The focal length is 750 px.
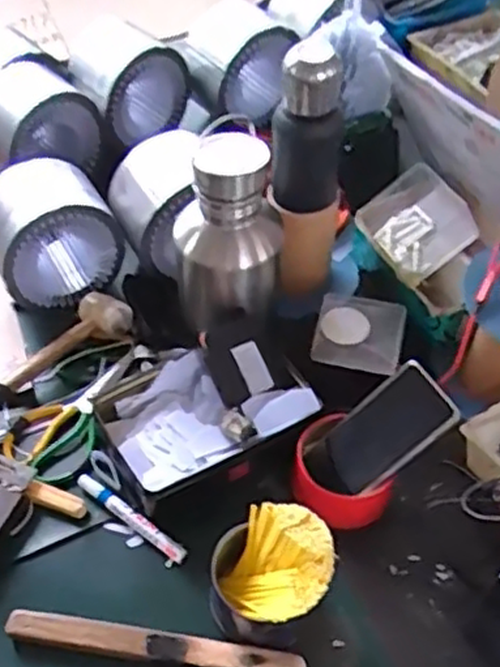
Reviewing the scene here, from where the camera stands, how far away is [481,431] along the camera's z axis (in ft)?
2.64

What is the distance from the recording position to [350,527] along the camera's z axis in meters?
0.77

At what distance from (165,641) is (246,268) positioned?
1.302 ft

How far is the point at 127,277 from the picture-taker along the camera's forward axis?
971mm

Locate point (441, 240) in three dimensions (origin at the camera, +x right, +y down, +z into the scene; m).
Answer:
(0.218, -0.101, 0.916)

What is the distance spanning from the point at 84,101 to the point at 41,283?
0.28 metres

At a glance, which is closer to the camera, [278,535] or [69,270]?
[278,535]

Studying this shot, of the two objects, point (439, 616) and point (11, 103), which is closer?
point (439, 616)

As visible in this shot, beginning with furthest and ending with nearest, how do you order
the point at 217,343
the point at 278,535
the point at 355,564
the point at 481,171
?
the point at 481,171, the point at 217,343, the point at 355,564, the point at 278,535

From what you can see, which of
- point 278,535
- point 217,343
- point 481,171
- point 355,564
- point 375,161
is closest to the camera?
point 278,535

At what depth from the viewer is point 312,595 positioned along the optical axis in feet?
2.05

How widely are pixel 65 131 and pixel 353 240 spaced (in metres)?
0.42

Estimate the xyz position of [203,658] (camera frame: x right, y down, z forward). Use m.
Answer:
(-0.042, 0.298, 0.655)

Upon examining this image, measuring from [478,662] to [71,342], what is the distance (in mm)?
555

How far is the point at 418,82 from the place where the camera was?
0.90m

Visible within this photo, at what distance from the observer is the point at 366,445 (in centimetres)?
75.9

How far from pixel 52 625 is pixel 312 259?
53.9cm

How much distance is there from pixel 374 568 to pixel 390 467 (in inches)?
4.05

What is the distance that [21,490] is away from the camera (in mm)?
761

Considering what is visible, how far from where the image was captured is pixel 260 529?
676 mm

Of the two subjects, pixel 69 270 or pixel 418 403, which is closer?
pixel 418 403

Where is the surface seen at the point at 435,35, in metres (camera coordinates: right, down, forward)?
(0.281, -0.451, 1.280)

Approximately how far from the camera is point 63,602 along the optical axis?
0.70 meters
